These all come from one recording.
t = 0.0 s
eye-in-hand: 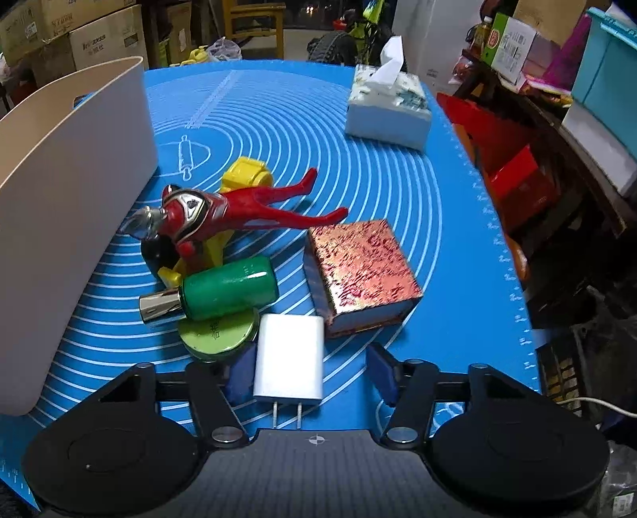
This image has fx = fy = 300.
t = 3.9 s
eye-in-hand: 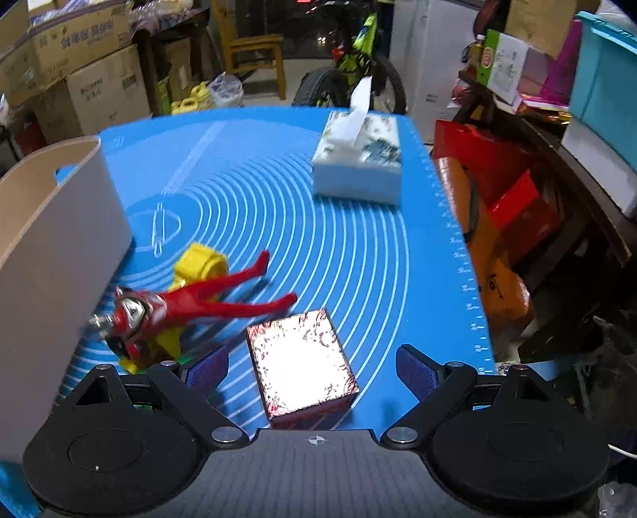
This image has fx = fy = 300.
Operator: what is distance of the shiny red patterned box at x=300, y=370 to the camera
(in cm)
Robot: 16.0
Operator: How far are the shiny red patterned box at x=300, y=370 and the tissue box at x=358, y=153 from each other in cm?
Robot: 21.0
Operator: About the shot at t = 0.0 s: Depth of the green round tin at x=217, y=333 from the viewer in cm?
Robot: 15.3
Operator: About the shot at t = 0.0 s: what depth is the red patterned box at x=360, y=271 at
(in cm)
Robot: 16.1
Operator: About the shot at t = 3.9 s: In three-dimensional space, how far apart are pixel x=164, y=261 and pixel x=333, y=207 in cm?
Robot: 17.6
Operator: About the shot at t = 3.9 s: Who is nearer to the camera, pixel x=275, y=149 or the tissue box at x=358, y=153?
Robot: tissue box at x=358, y=153
